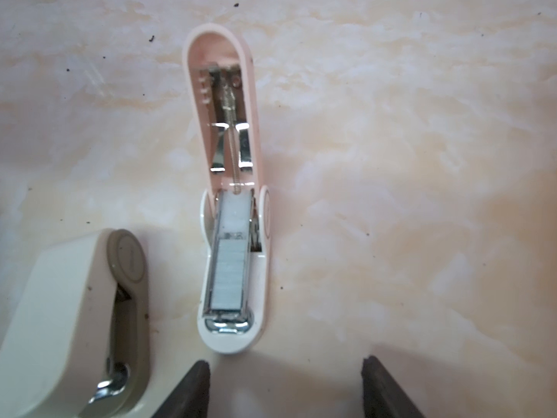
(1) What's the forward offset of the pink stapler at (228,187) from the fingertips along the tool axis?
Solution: Around 4.8 cm.
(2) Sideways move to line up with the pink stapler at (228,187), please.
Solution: Left: 2.3 cm.
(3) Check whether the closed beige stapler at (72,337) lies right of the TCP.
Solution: No.
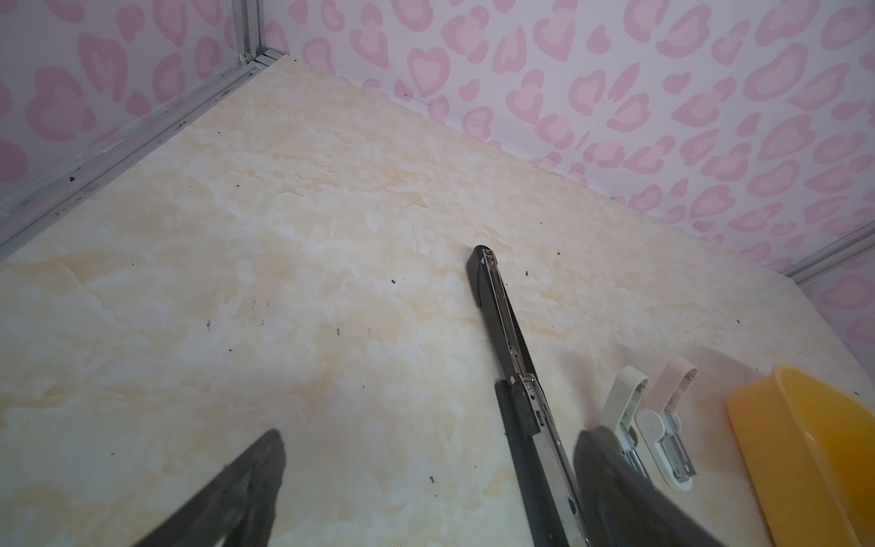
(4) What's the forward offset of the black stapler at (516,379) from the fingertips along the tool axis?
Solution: Around 13.5 cm.
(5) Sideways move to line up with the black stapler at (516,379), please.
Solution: Right: 8.1 cm.
